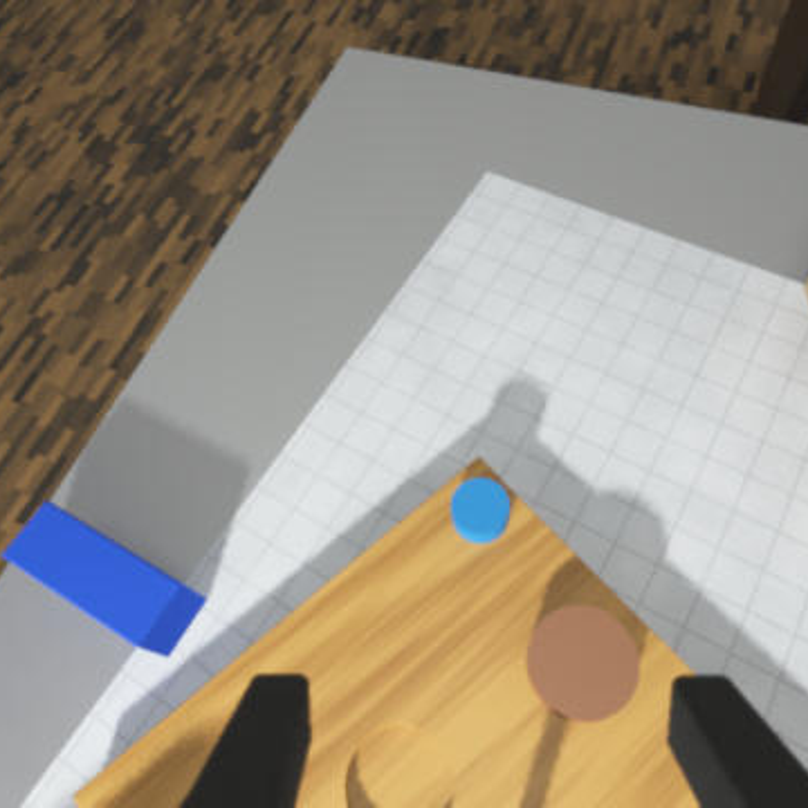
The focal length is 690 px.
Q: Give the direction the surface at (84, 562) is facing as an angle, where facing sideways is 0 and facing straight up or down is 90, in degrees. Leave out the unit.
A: 90
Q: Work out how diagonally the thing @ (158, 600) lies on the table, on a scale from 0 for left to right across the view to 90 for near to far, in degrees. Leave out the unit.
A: 30
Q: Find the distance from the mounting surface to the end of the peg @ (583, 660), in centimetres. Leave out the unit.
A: 1.1
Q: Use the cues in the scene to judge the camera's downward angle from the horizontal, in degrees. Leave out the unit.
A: 61
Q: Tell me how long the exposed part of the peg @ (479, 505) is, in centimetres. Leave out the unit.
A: 1.2
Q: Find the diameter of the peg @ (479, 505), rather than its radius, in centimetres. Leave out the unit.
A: 2.3
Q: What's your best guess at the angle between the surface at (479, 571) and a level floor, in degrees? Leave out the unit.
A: 0
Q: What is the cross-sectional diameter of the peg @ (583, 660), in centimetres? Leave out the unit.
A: 3.8
